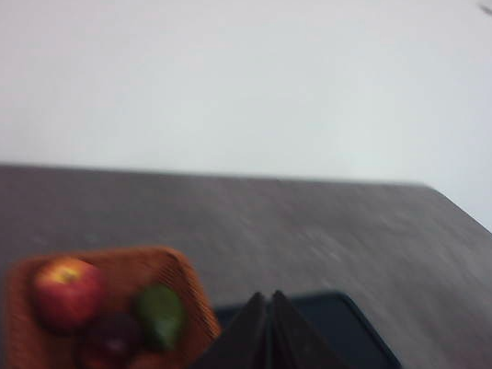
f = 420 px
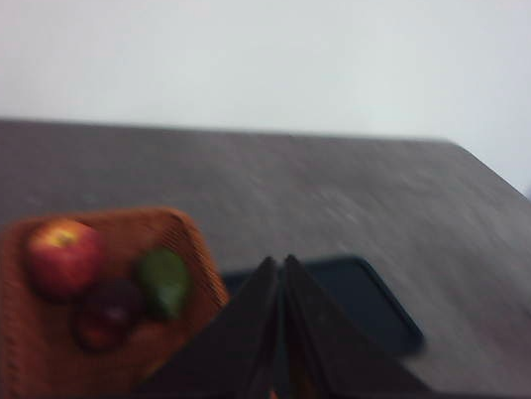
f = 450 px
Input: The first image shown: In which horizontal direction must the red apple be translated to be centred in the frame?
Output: right
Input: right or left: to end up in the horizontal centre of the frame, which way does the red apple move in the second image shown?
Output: right
